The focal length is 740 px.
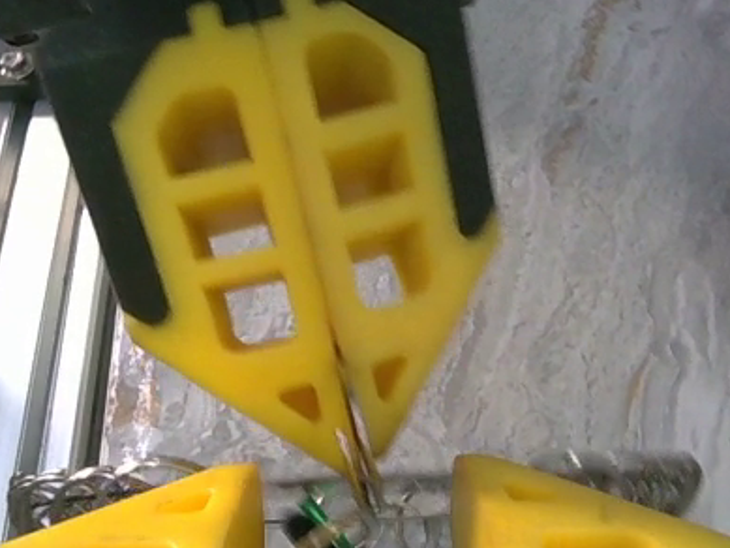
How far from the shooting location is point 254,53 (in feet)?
0.286

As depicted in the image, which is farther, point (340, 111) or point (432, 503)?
point (432, 503)

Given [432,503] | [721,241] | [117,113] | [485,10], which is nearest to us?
[117,113]

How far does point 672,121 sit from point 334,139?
248 millimetres

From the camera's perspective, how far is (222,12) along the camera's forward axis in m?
0.086

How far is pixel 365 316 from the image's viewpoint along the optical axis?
98 mm

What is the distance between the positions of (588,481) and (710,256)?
0.097 m

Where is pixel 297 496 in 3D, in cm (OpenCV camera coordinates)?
(-2.2, 7.1, 24.0)

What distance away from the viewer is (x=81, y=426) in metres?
0.251

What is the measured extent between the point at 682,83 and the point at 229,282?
0.271 m

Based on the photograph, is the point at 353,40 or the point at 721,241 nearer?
the point at 353,40

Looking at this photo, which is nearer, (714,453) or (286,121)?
(286,121)

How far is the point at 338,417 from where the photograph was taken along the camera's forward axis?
100 millimetres

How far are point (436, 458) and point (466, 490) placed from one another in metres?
0.164

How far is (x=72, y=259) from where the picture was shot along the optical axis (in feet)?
0.908

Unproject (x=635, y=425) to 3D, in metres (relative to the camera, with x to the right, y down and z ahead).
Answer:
(0.089, 0.050, 0.248)

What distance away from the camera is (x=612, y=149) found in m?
0.291

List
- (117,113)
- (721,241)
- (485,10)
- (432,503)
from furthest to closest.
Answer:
(485,10)
(721,241)
(432,503)
(117,113)

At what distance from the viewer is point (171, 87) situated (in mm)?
86

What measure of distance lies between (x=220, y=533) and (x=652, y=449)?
0.670 ft

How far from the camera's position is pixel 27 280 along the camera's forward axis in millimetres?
274

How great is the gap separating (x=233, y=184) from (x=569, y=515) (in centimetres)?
5.3

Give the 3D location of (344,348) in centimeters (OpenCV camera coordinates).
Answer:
(-0.3, 1.0, 9.8)
